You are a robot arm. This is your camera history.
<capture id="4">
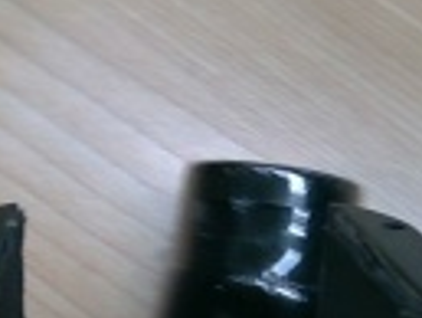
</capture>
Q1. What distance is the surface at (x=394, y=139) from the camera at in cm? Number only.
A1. 18.3

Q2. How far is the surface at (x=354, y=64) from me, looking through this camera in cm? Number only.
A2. 18.9

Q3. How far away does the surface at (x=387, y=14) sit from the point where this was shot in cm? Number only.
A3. 19.3

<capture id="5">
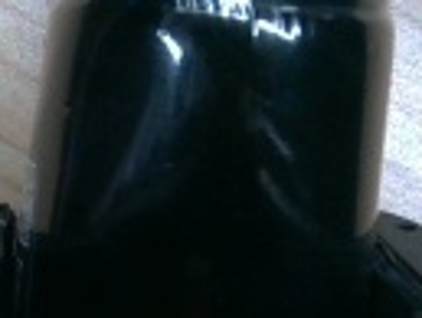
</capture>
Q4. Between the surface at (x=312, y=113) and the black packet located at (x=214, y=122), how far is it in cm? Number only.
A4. 1.0

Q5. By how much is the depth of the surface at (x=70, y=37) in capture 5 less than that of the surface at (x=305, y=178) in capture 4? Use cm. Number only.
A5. 6.3

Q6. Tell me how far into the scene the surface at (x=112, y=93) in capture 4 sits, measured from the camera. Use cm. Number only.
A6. 18.6

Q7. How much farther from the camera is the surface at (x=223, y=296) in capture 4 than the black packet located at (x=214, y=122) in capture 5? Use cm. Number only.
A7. 7.1

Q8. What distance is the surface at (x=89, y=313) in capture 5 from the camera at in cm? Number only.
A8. 7.4

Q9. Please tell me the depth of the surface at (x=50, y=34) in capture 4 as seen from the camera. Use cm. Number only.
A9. 19.1

